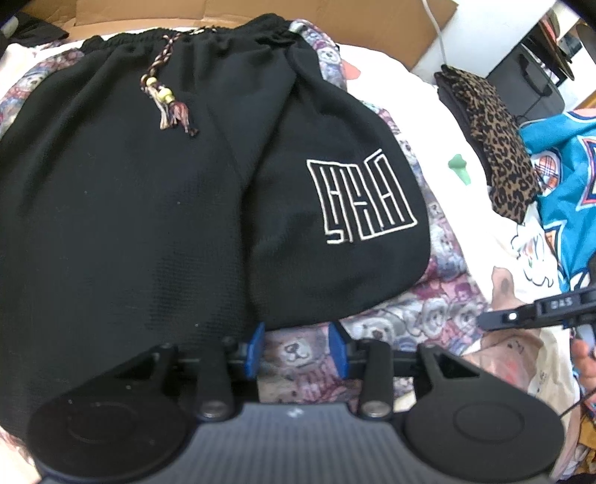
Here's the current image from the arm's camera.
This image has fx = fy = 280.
> How far into the scene is the spot at pixel <440, 211>, counting from the camera?
26.1 cm
> How far from the camera would you say the white stitched logo is?
22.8 cm
> braided drawstring visible?
yes
> how far away is the spot at pixel <388, 381> from the camera in this shot
7.1 cm
